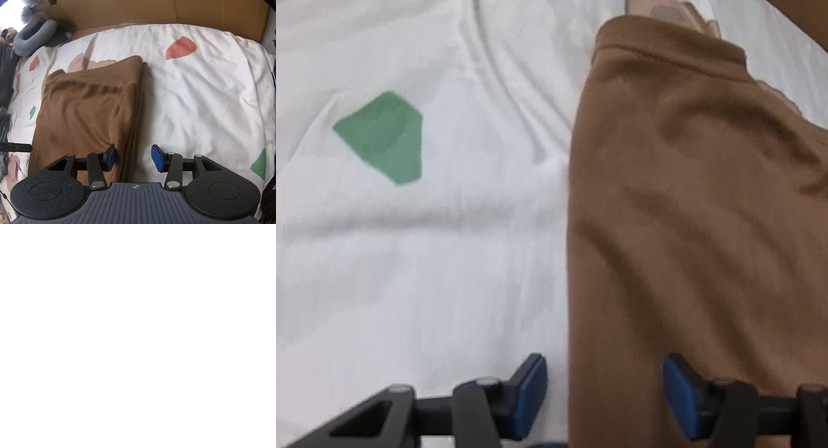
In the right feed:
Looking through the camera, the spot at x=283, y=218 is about 149 mm away.
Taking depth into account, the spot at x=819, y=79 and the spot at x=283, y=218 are 460 mm apart.
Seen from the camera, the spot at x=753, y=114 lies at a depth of 217 mm.
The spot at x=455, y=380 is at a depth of 152 mm.
